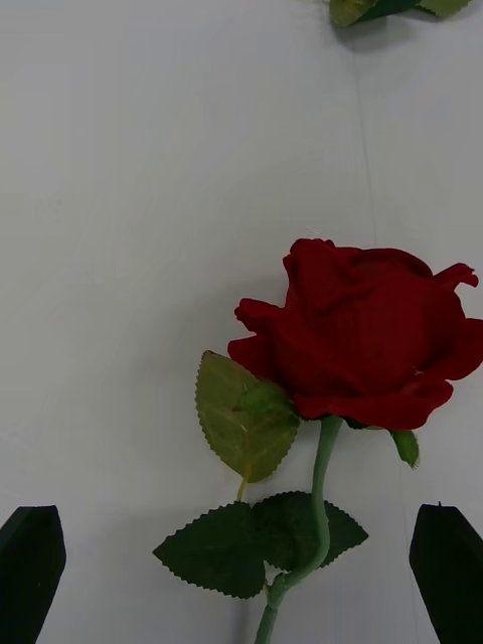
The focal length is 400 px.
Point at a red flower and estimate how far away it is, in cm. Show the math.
Location: (387, 338)
Edges: (347, 415), (369, 250)
Span in the image = √((369 - 347)² + (415 - 250)²) = 166 px
Actual span ≈ 5.3 cm
Distance from the camera = focal length × actual span / span in the image = 400 × 5.3 / 166 = 12.8 cm
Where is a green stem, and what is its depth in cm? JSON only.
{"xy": [329, 430], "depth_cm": 17.0}
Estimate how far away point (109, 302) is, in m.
0.170
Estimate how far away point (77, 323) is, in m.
0.168
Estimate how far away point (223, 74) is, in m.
0.185
